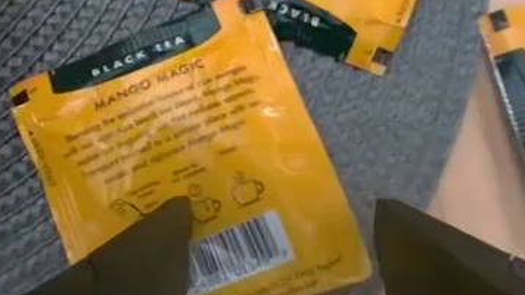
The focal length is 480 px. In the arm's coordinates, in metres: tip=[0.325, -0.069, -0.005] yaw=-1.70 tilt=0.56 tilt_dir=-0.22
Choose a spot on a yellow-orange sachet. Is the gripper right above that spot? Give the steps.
Yellow-orange sachet: at (171, 177)
Spot straight below the gripper: (288, 218)
Gap right in the image ≈ -0.026 m
Gap up in the image ≈ 0.010 m
Image right, in the arm's axes = (cos(yaw), sin(yaw)) = (cos(-1.70), sin(-1.70)) = (-0.129, -0.992)
Image up, in the arm's axes = (-sin(yaw), cos(yaw)) = (0.992, -0.129)
Move = gap right · image right + gap up · image up = -0.026 · (-0.129, -0.992) + 0.010 · (0.992, -0.129) = (0.013, 0.025) m
Target = tip + move = (0.325, -0.069) + (0.013, 0.025) = (0.338, -0.044) m
Distance to move = √(0.013² + 0.025²) = 0.028 m
Lined up (within 0.02 m)? 0.028 ≥ 0.02, so no
